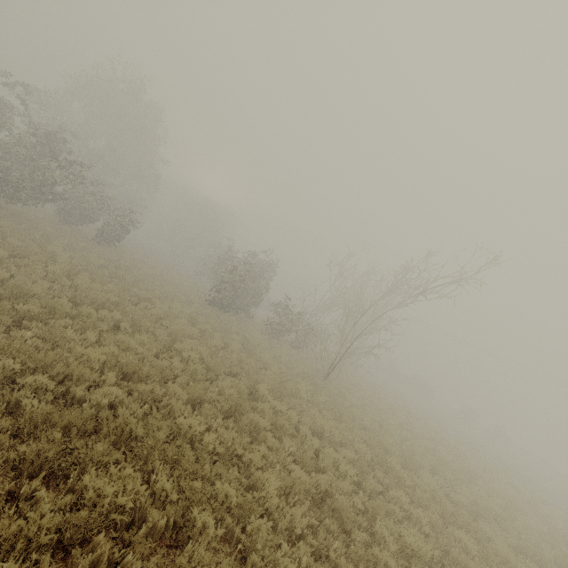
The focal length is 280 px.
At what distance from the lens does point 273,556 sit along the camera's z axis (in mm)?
4297

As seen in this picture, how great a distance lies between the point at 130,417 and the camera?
5090 millimetres

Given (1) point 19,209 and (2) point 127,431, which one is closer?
(2) point 127,431

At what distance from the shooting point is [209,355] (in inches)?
451

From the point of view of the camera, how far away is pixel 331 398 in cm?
1499

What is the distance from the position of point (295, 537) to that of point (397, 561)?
8.65 feet

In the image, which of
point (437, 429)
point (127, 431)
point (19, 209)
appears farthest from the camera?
point (437, 429)

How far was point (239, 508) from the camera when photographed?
16.0ft

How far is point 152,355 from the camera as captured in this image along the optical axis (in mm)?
8828

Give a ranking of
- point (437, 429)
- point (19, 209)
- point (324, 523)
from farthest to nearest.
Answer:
1. point (437, 429)
2. point (19, 209)
3. point (324, 523)

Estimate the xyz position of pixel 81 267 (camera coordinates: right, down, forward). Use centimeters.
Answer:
(-1000, -81, 1400)

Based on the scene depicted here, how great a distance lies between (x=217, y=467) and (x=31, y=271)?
31.3 ft

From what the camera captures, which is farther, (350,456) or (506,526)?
(506,526)

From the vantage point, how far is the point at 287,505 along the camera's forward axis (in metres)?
5.82

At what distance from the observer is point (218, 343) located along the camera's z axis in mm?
13398

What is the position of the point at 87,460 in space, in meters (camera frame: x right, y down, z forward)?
(-2.92, 2.61, 4.21)

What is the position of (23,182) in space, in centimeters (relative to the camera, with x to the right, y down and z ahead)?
(-1598, -623, 1742)

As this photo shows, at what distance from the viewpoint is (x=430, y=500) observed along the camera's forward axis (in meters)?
9.09

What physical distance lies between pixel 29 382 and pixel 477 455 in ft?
95.1

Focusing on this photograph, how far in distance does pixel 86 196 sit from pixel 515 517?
106 ft

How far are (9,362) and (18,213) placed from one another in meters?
19.3

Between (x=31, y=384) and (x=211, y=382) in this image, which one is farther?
(x=211, y=382)
